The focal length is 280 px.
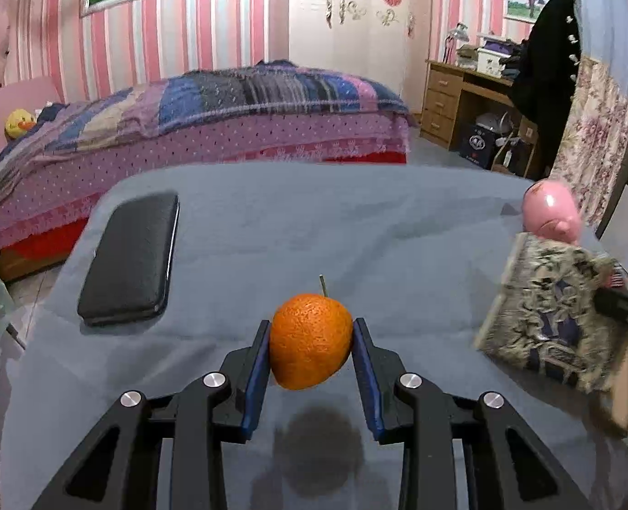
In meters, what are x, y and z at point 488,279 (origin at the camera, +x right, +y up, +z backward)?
(0.154, -0.021, -0.215)

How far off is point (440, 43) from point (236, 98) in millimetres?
2554

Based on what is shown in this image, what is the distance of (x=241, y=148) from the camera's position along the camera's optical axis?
93.9cm

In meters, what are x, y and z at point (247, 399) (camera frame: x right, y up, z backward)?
(-0.018, -0.040, -0.069)

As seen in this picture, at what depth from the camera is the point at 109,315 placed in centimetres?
16.2

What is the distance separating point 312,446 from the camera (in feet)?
0.398

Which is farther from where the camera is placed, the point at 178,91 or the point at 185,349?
the point at 178,91

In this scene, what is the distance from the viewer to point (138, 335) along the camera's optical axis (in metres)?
0.162

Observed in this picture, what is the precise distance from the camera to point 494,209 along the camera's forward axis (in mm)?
296

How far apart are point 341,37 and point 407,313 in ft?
8.745

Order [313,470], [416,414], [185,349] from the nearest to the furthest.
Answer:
[416,414] < [313,470] < [185,349]

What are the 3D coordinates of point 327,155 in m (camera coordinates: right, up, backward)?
(0.055, 0.403, -1.097)

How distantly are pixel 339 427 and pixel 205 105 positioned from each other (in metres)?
1.007

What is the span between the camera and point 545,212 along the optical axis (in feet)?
0.734

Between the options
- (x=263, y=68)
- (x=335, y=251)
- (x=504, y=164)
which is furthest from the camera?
(x=504, y=164)

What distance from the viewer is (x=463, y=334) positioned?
0.572 ft

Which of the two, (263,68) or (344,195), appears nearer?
(344,195)

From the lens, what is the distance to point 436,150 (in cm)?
203.5

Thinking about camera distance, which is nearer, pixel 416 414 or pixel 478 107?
pixel 416 414

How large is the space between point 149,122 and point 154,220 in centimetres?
77.1

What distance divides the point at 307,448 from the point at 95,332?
170 millimetres

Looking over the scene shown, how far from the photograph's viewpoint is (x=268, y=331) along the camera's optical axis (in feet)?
0.350

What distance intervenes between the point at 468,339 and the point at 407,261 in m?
0.084
